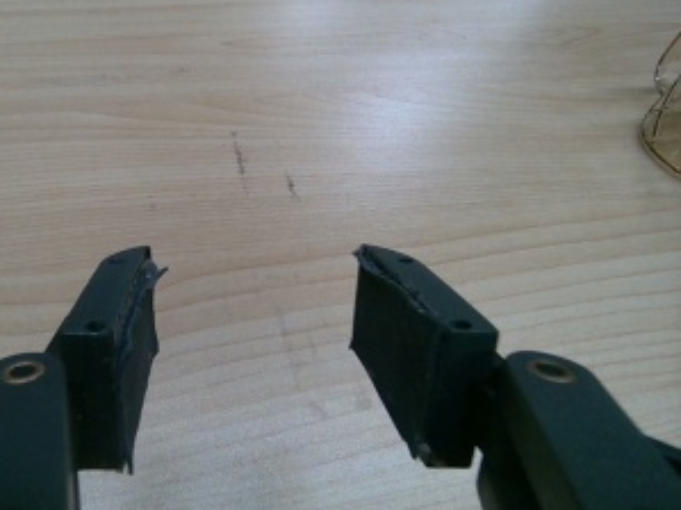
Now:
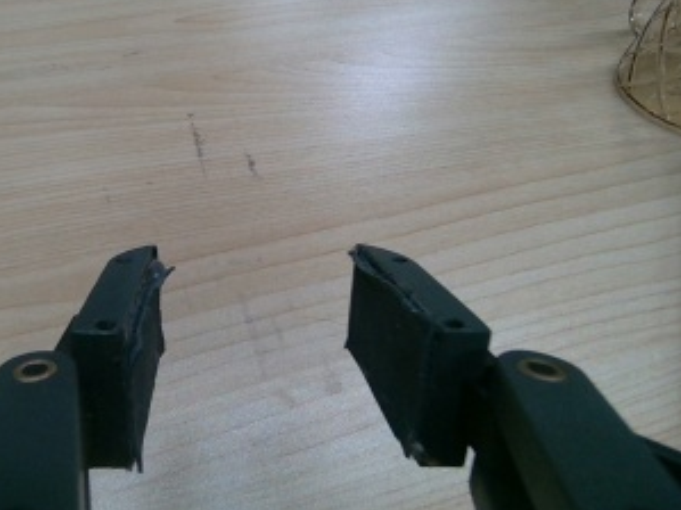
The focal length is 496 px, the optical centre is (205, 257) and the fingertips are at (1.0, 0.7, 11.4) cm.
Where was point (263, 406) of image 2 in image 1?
[296, 416]
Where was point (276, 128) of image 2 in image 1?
[315, 153]
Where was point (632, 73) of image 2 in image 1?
[656, 129]
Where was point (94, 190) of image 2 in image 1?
[140, 197]
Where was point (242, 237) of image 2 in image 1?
[280, 254]
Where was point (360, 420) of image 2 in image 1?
[389, 436]
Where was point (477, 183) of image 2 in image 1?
[504, 221]
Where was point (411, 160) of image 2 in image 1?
[442, 194]
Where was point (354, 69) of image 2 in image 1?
[390, 103]
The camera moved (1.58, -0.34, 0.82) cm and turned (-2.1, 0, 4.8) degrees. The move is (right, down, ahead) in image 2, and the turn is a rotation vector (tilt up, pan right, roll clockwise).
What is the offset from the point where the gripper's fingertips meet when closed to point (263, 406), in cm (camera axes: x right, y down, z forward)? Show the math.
In image 1: (296, 416)
Lens distortion: small
Without the rotation = (296, 416) rotated by (2.1, 0, -4.8) degrees = (307, 388)
Parallax in x = 307 − 263 = 44 px
Pixels from centre = 307 − 205 = 102 px
Depth = (focal length × move right − pixels from centre × move ahead) / parallax = (496 × 1.58 − 102 × 0.82) / 44 = (783.68 − 83.64) / 44 = 700.04 / 44 = 15.9 cm
Right of the camera = (x − centre x) × depth / focal length = (263 − 205) × 15.9 / 496 = 1.9 cm
Down from the camera = (y − centre y) × depth / focal length = (406 − 257) × 15.9 / 496 = 4.8 cm
Offset = (right, down, depth) − fingertips = (1.9, 4.8, 15.9) − (1.0, 0.7, 11.4) = (0.9, 4.1, 4.5) cm
Between the fingers? no
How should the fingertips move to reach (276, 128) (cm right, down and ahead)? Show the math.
In image 1: (315, 153)
Lens distortion: small
Without the rotation = (315, 153) rotated by (2.1, 0, -4.8) degrees = (306, 125)
Parallax in x = 306 − 276 = 30 px
Pixels from centre = 306 − 205 = 101 px
Depth = (focal length × move right − pixels from centre × move ahead) / parallax = (496 × 1.58 − 101 × 0.82) / 30 = (783.68 − 82.82) / 30 = 700.86 / 30 = 23.4 cm
Right of the camera = (x − centre x) × depth / focal length = (276 − 205) × 23.4 / 496 = 3.3 cm
Down from the camera = (y − centre y) × depth / focal length = (128 − 257) × 23.4 / 496 = -6.1 cm
Offset = (right, down, depth) − fingertips = (3.3, -6.1, 23.4) − (1.0, 0.7, 11.4) = (2.3, -6.8, 12.0) cm
Between the fingers? no
